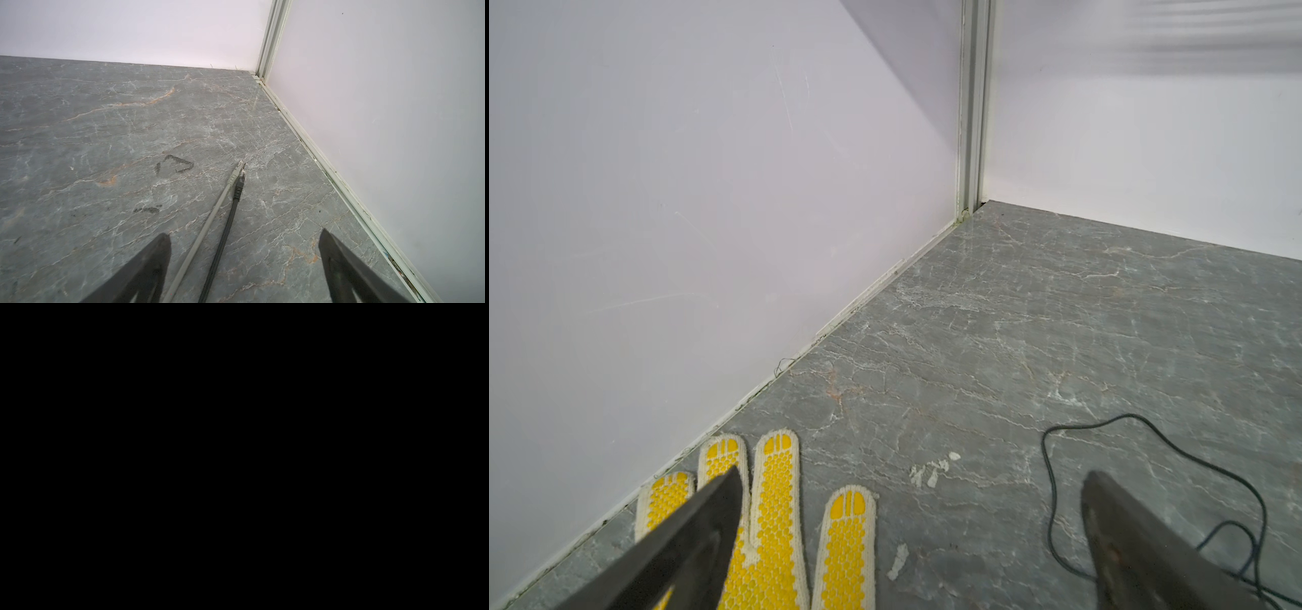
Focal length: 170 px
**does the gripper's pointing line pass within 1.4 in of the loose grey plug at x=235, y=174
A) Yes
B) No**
B)

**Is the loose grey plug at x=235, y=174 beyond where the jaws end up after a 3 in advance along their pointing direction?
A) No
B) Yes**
B)

